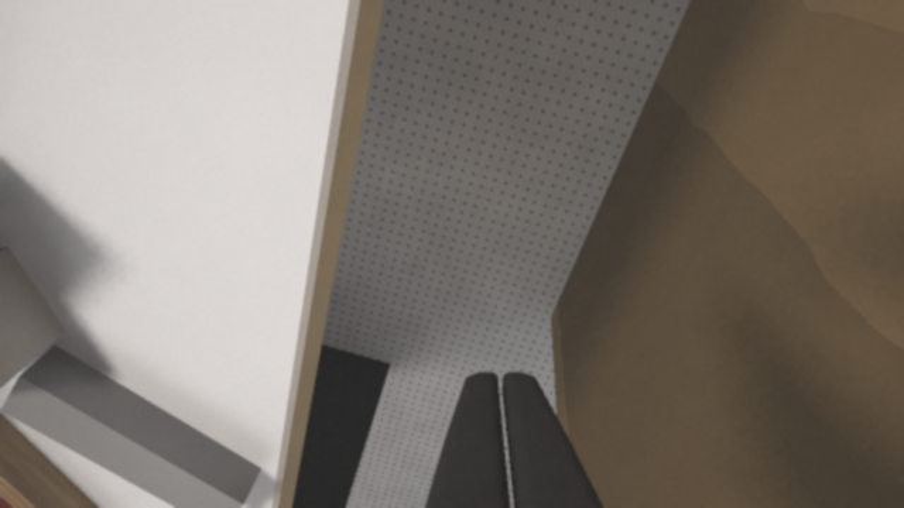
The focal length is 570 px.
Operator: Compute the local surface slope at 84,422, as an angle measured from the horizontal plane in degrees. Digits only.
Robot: 1
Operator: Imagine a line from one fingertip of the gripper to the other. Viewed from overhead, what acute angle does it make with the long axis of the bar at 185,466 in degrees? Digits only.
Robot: 39
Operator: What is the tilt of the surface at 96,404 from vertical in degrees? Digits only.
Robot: 0
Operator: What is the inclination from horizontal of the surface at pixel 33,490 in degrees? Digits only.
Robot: 90
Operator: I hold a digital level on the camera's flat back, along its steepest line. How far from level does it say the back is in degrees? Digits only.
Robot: 30
